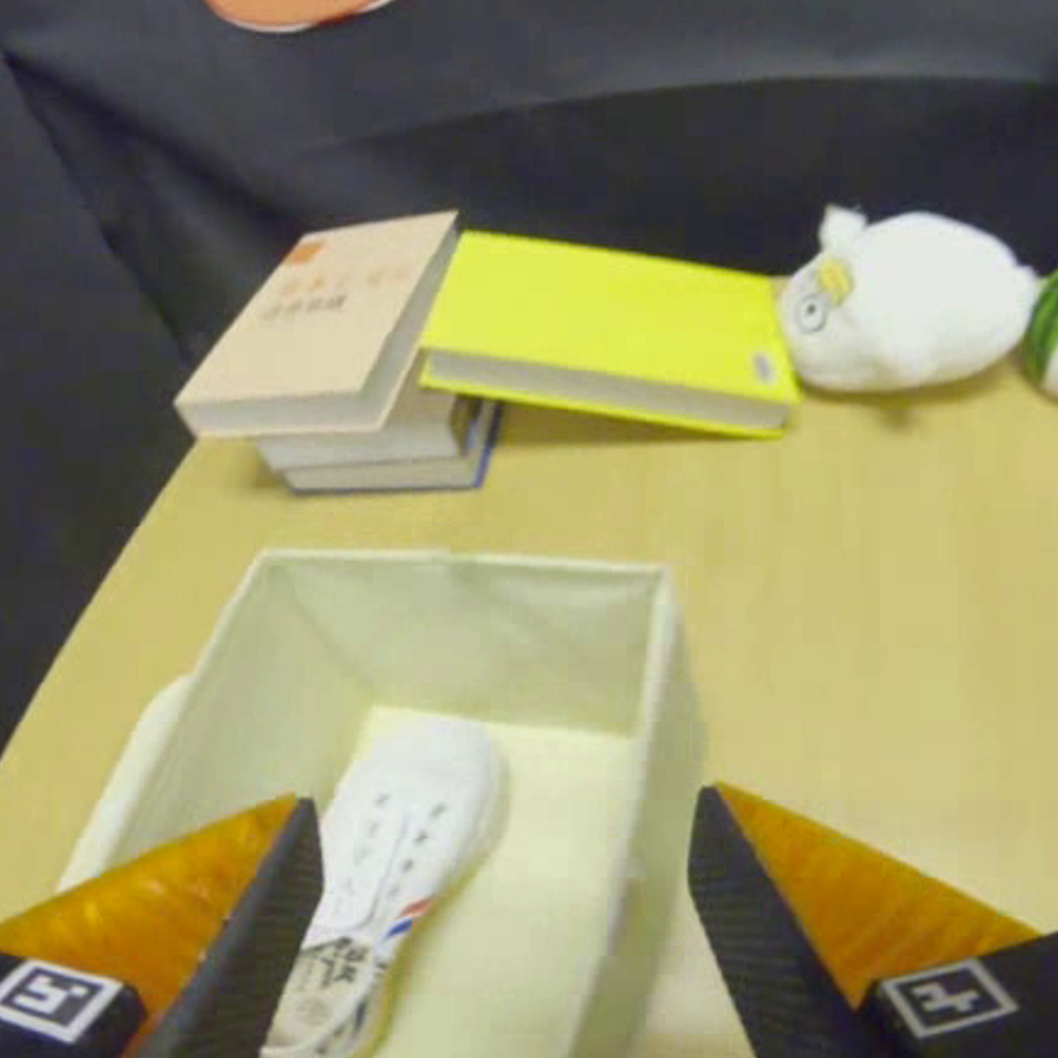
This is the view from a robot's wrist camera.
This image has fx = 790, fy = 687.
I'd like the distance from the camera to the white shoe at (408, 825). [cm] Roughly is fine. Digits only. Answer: 33
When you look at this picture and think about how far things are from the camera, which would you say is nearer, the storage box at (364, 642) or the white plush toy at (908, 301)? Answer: storage box
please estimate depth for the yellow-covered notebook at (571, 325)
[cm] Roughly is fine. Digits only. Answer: 54
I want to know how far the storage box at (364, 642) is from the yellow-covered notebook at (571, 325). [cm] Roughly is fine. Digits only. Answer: 30
